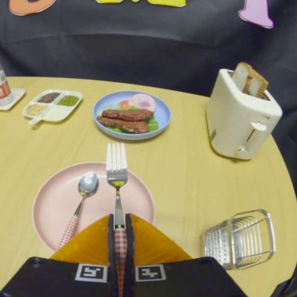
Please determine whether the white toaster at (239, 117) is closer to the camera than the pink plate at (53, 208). Nope
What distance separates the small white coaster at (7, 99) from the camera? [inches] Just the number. 16.6
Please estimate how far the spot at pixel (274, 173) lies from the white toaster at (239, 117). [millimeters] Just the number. 225
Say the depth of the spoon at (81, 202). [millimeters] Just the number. 278
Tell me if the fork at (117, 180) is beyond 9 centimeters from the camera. Yep
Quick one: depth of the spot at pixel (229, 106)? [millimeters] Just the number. 348
